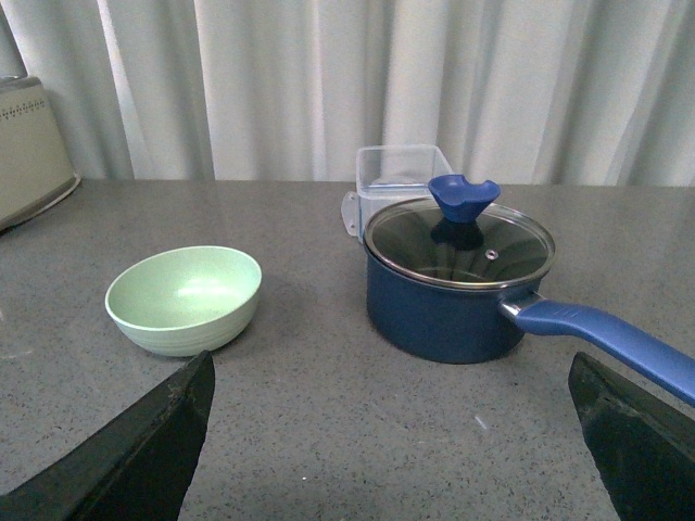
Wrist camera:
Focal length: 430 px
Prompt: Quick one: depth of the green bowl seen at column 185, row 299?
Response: About 43.6 cm from the camera.

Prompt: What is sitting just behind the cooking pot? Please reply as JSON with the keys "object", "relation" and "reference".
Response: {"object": "clear plastic container", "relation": "behind", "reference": "cooking pot"}

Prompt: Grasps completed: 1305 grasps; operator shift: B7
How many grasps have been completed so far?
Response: So far, 1305 grasps have been completed.

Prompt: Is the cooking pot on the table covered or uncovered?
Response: The pot is covered with a glass lid.

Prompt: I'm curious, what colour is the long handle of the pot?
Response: The pot's long handle is blue.

